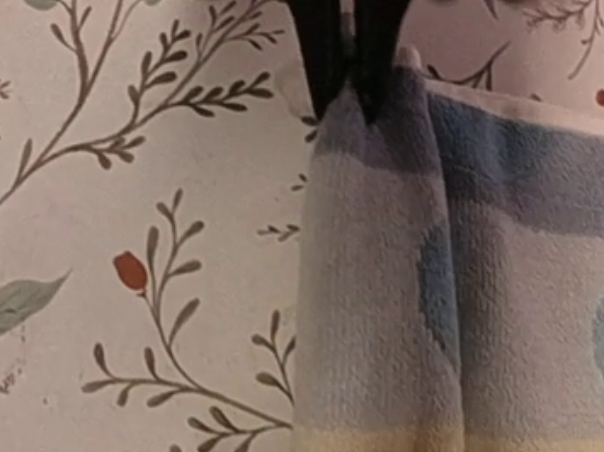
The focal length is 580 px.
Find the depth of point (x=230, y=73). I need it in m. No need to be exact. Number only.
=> 0.16
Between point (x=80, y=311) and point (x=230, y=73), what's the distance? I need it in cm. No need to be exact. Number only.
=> 8
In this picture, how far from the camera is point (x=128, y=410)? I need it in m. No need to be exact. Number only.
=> 0.14
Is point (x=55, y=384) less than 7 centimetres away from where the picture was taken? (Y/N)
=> N
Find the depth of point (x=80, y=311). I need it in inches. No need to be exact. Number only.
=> 5
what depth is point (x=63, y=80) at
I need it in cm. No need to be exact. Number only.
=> 15
